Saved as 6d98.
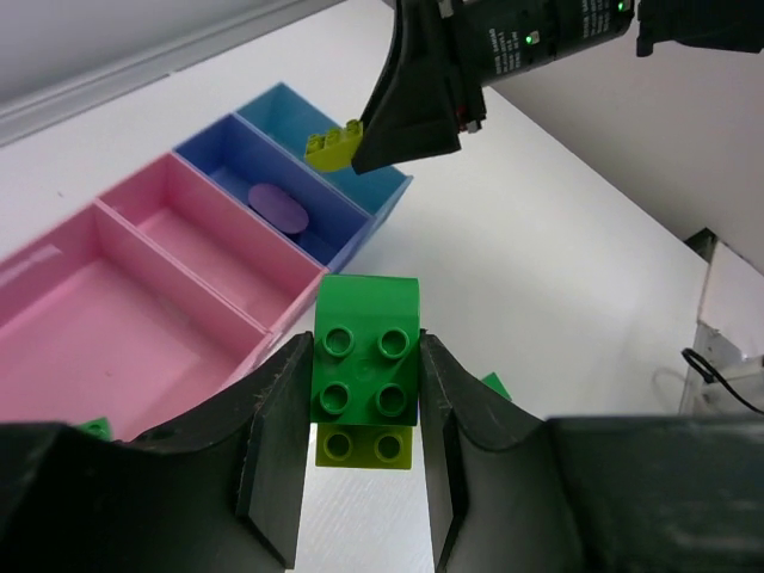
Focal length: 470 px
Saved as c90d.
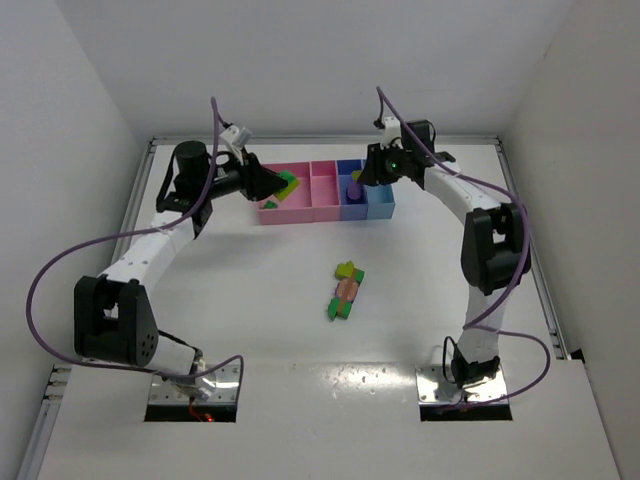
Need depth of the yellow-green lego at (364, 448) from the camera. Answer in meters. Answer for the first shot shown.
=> 0.143 m
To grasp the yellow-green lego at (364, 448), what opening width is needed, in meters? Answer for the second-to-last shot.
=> 0.013 m
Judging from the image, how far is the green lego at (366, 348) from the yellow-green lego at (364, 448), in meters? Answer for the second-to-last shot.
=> 0.031 m
